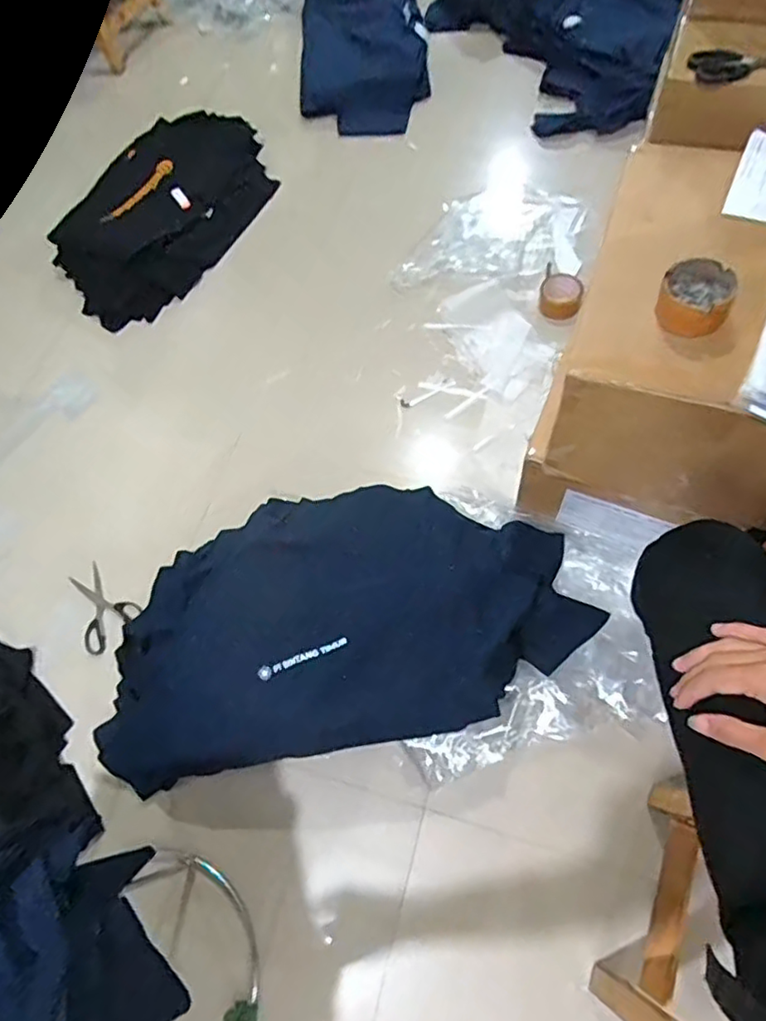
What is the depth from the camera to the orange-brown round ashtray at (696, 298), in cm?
72.9
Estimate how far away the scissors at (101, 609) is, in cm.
122.9
